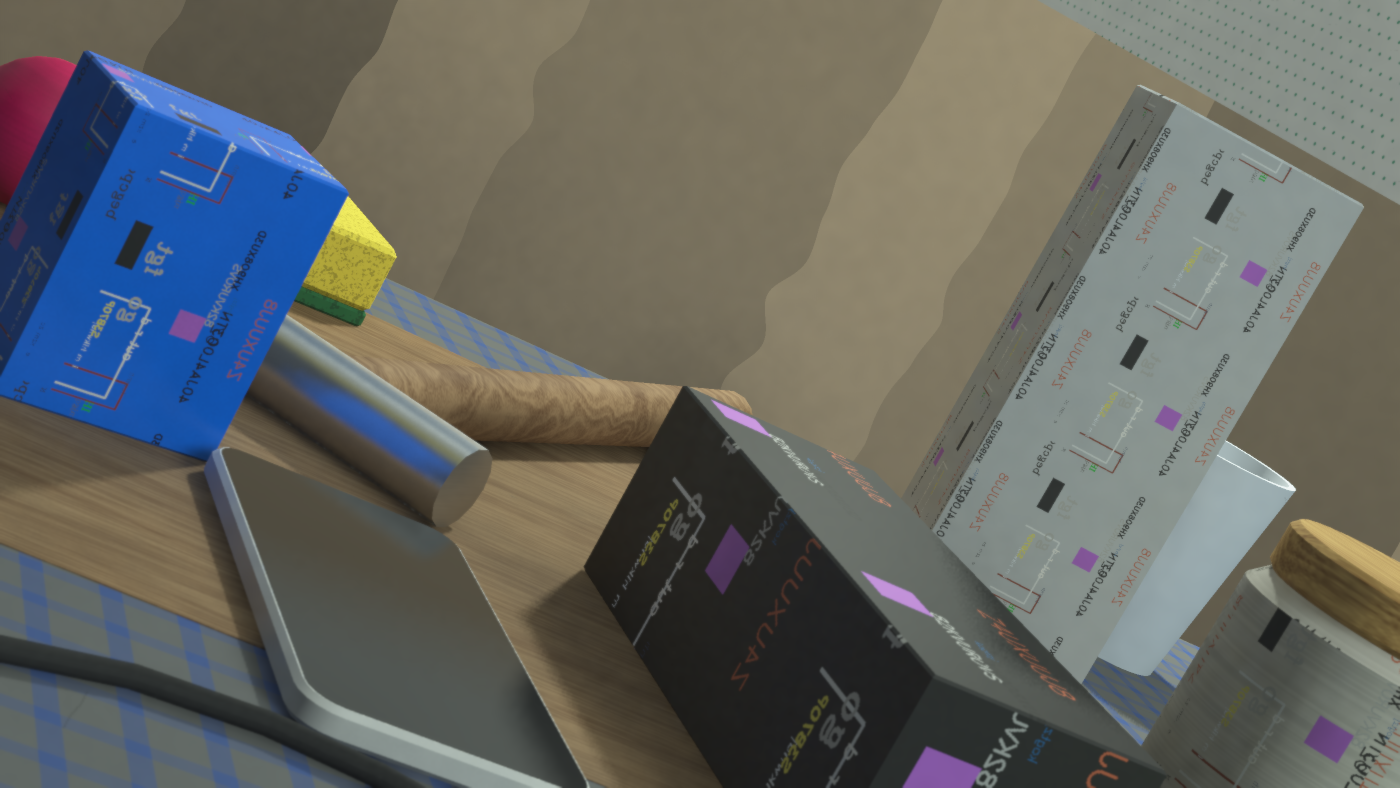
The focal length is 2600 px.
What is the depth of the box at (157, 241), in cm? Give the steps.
True size: about 9.2 cm
Endpoints: (70, 418), (223, 107)
Size in the image = sqrt((223 - 70)^2 + (418 - 107)^2) = 347 px
Depth = focal length * true size / size in the image = 2600 * 9.2 / 347 = 68.9 cm
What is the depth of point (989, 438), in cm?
86.4
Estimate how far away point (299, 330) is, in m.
0.781
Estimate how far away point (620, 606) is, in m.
0.766
